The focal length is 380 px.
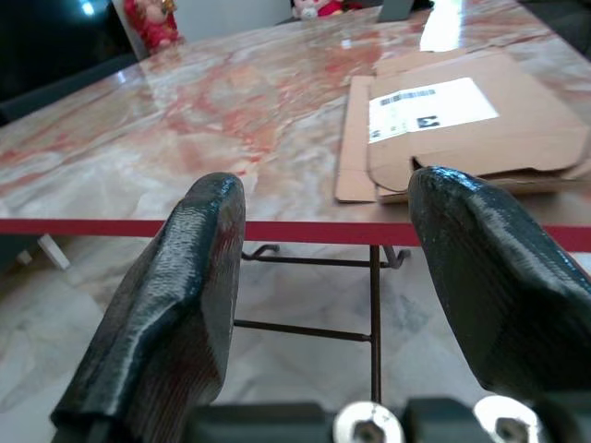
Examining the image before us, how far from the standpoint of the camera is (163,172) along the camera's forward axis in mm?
422

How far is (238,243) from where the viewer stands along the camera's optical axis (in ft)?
0.282

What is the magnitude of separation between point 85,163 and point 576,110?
55.3 cm

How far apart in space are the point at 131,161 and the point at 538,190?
438 mm

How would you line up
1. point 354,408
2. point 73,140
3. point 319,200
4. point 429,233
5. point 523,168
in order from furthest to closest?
point 73,140
point 319,200
point 523,168
point 429,233
point 354,408

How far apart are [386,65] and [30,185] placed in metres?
0.496

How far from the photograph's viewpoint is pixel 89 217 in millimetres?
372

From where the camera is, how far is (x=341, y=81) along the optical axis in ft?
1.708

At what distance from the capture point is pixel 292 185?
1.076ft

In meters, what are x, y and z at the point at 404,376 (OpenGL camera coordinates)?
(0.270, -0.399, -0.922)

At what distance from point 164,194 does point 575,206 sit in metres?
0.332

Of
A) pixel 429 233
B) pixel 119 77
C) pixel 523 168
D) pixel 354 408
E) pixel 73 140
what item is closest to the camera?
pixel 354 408

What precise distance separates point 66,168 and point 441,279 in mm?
559

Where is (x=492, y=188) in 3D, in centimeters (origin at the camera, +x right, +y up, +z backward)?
(3.8, 0.5, -7.3)

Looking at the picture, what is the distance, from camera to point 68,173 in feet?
1.629

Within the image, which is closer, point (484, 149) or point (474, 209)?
point (474, 209)

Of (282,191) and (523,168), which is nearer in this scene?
(523,168)

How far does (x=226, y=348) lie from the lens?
7.1cm

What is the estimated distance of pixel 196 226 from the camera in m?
0.065

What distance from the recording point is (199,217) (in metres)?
0.067

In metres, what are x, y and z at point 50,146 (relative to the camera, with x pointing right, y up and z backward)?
(-0.410, 0.114, -0.624)

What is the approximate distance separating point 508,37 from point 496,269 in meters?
0.556

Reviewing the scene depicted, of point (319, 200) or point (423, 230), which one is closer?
point (423, 230)
